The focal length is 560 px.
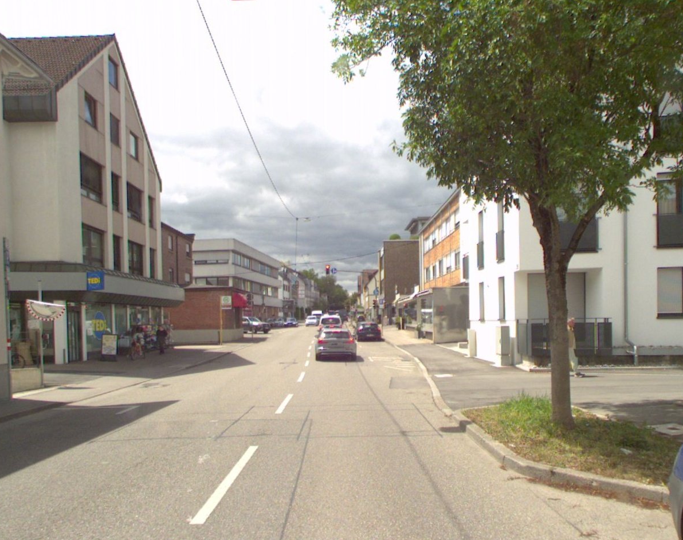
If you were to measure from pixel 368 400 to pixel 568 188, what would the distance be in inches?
286

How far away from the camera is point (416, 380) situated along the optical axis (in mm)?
16135

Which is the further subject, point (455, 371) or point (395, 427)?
point (455, 371)

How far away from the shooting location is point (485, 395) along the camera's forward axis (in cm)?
1215

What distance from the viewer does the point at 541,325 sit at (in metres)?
17.5

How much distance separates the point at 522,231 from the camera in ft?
61.1

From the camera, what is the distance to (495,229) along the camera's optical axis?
70.5 feet

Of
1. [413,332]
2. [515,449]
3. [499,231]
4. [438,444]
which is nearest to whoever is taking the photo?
[515,449]

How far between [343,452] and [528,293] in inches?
554

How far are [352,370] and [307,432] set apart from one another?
1148 centimetres

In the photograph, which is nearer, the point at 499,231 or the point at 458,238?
the point at 499,231

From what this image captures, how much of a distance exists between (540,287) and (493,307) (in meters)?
2.69

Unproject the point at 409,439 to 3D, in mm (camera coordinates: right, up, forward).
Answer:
(944, -2306, 7494)

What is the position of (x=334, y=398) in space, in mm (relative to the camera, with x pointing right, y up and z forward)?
(-138, -2820, 12167)

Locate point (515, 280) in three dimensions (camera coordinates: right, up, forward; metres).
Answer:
(5.97, -0.37, 19.17)

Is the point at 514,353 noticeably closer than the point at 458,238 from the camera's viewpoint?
Yes

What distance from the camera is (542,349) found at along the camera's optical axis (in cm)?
1748

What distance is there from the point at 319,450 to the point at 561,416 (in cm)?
326

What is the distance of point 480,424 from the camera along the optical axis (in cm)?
797

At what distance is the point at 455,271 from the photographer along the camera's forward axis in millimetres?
40621

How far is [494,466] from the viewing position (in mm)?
6052

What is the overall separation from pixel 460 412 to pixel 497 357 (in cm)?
1072

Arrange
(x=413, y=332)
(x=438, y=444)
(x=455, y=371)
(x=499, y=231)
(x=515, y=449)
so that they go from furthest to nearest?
1. (x=413, y=332)
2. (x=499, y=231)
3. (x=455, y=371)
4. (x=438, y=444)
5. (x=515, y=449)
